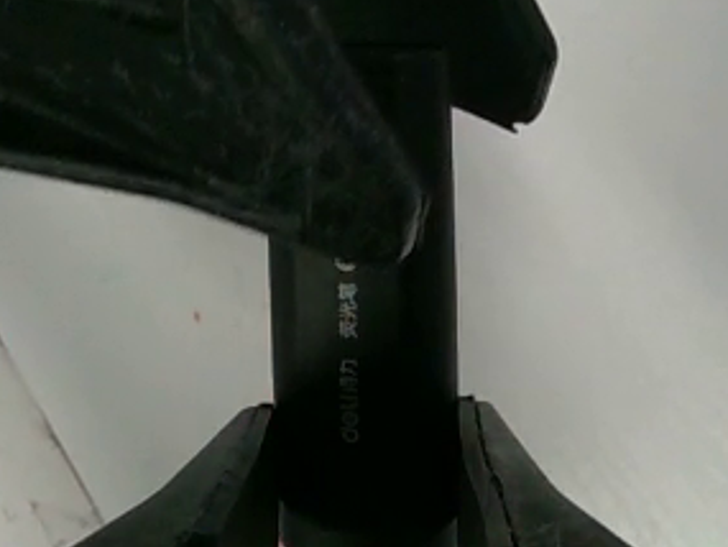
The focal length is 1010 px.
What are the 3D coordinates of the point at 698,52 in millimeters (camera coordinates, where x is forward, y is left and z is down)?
(252, -85, -56)

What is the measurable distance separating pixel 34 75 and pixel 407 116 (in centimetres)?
4.5

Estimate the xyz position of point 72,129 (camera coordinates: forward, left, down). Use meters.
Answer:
(0.121, 0.034, -0.017)

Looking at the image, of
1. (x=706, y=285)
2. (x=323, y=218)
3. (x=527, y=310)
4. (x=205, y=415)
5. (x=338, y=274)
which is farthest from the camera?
(x=205, y=415)

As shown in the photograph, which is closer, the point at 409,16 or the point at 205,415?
the point at 409,16

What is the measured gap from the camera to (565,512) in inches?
3.86

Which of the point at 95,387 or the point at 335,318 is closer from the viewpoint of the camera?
the point at 335,318

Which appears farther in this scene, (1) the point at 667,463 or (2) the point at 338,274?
(1) the point at 667,463

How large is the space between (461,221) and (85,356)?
0.471 feet

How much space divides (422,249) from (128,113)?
4.0 cm

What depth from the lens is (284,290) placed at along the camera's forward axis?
137mm

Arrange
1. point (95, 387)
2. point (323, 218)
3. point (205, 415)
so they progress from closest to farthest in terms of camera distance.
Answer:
1. point (323, 218)
2. point (205, 415)
3. point (95, 387)

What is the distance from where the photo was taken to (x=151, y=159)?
118 mm

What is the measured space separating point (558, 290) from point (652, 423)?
42 millimetres

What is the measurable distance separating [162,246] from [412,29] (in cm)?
20.2

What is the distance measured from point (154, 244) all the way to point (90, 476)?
8.3cm

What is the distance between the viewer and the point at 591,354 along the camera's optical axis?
0.264 metres

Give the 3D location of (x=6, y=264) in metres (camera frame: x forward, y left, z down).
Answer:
(0.363, 0.126, -0.003)

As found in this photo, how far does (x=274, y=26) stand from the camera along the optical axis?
4.01 inches

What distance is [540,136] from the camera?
0.271 m

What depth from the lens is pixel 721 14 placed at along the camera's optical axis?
0.250m

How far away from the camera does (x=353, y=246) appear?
4.46 inches

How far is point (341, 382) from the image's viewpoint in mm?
136
